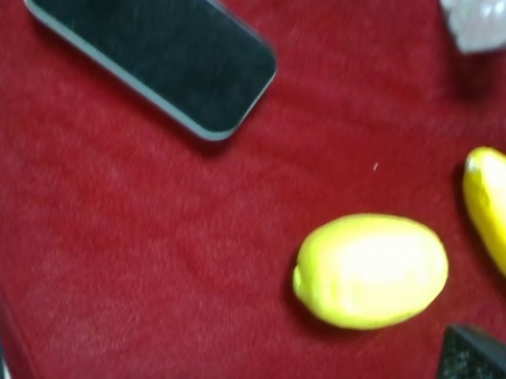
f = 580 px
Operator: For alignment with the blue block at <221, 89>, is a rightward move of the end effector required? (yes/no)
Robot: Not in the image.
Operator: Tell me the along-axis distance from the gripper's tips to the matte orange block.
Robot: No matte orange block in this image.
